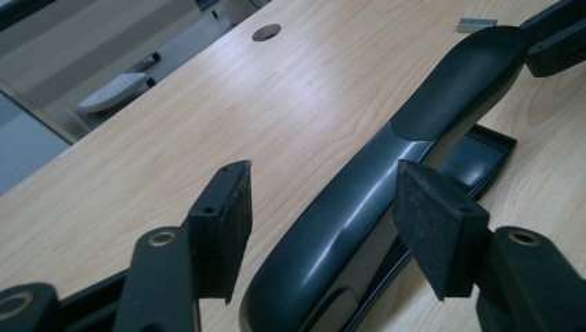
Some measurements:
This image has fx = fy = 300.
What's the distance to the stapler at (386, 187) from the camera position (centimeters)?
14.1
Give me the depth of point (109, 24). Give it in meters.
1.210
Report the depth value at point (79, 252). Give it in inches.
12.0
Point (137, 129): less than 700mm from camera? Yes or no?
Yes.
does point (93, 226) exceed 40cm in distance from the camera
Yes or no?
No.
